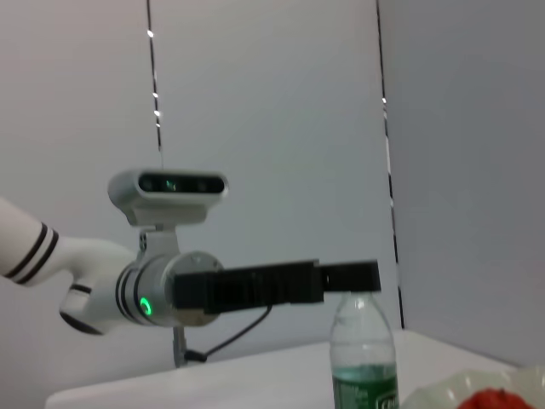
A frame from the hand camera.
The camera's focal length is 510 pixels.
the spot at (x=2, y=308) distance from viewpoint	74 cm
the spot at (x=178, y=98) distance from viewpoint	85 cm
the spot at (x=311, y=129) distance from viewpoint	91 cm
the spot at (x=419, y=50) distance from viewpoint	85 cm
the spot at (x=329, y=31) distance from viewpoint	93 cm
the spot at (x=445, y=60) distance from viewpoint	79 cm
